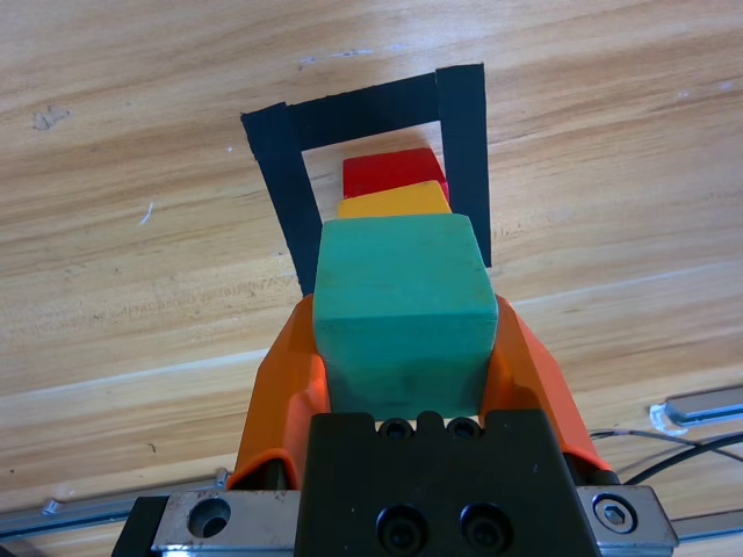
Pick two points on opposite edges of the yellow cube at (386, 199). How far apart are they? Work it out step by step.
Physical size ≈ 3.8 cm
Opposite edges: (341, 202), (444, 196)
Size in the image = √((444 - 341)² + (202 - 196)²) = 103 px
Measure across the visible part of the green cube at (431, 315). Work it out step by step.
Physical size ≈ 4.1 cm
Opposite edges: (313, 319), (497, 313)
Size in the image = √((497 - 313)² + (319 - 313)²) = 184 px
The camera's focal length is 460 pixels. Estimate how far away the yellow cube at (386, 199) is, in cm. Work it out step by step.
Distance from the camera = focal length × physical size / size in the image = 460 × 3.8 / 103 = 17.0 cm
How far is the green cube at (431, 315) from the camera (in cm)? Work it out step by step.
Distance from the camera = focal length × physical size / size in the image = 460 × 4.1 / 184 = 10.2 cm
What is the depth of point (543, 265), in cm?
24.6
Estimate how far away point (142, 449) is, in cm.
31.6
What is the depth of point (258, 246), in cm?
22.8
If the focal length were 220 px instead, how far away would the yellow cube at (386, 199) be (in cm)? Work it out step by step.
Distance from the camera = focal length × physical size / size in the image = 220 × 3.8 / 103 = 8.1 cm
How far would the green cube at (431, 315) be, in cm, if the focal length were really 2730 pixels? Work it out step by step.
Distance from the camera = focal length × physical size / size in the image = 2730 × 4.1 / 184 = 60.8 cm
